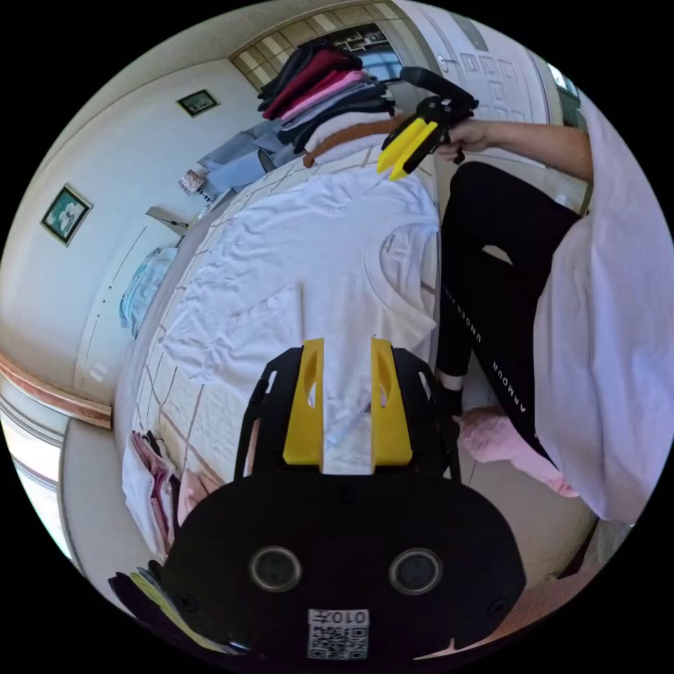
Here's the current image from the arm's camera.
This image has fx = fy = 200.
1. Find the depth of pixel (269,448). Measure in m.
0.063
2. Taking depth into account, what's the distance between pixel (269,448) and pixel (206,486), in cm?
32.1
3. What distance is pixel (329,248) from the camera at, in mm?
307
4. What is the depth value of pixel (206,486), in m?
0.226
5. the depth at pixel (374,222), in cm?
29.6
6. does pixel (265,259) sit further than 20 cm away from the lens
Yes
